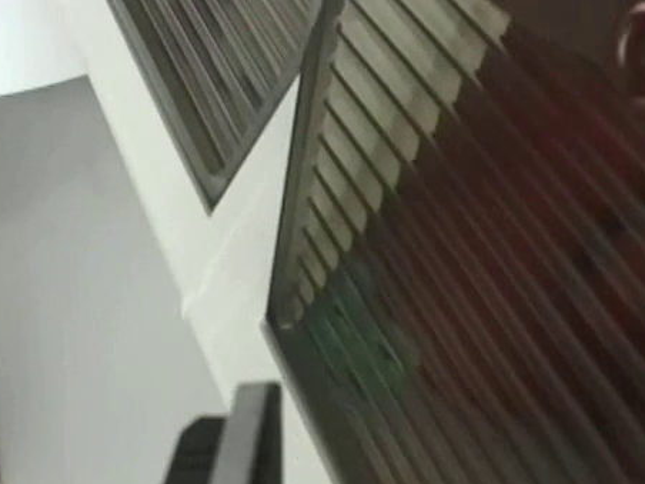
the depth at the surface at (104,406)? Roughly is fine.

Roughly 110 cm.

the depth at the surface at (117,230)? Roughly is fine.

Roughly 118 cm.

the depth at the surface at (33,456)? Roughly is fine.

Roughly 120 cm.

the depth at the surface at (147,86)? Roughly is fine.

Roughly 50 cm.

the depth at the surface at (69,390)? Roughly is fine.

Roughly 117 cm.

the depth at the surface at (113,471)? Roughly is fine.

Roughly 104 cm.

